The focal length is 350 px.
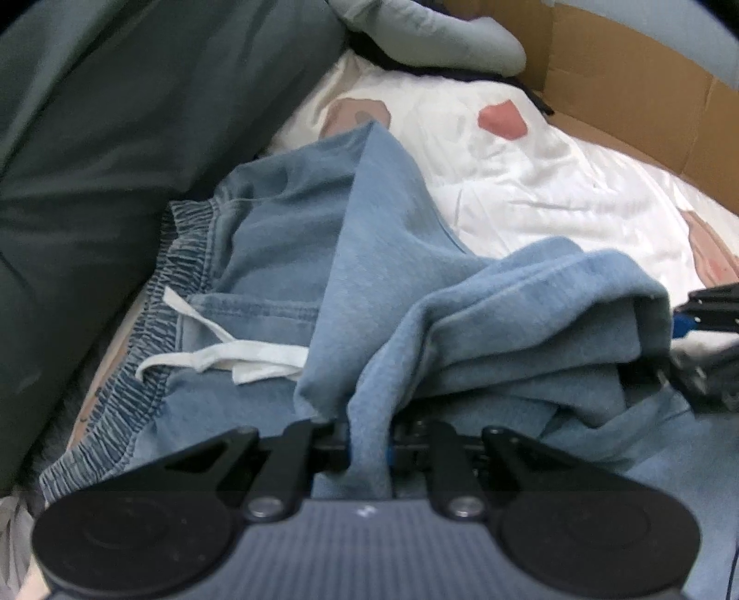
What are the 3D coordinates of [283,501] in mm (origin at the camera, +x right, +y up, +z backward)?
(-18, -38, -65)

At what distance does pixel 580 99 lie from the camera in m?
0.419

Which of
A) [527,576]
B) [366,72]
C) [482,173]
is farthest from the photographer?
[366,72]

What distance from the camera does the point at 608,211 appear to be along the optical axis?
289 mm

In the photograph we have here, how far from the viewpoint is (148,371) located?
0.222 metres

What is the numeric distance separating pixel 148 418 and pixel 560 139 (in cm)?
53.8

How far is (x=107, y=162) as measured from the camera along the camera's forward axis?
0.208 meters

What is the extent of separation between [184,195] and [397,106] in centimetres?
24.9

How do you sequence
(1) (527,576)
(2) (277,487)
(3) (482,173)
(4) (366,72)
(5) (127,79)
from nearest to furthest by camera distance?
(1) (527,576)
(2) (277,487)
(5) (127,79)
(3) (482,173)
(4) (366,72)

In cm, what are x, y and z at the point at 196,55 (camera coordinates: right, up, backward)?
(-16.5, 26.0, -22.0)

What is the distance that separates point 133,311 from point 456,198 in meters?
0.337

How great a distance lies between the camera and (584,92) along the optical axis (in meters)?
0.403

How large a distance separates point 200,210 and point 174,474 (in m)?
0.279

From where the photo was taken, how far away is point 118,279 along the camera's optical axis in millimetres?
264

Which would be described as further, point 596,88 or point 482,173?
point 596,88

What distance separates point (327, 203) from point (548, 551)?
0.291 metres

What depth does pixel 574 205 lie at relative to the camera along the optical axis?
0.291m

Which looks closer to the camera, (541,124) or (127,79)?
(127,79)

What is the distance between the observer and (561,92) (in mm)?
433

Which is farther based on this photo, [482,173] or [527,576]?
[482,173]

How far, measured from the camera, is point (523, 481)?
2.72 inches

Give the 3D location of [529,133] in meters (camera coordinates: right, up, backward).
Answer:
(0.189, 0.224, -0.321)

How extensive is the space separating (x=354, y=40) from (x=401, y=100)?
0.484 ft
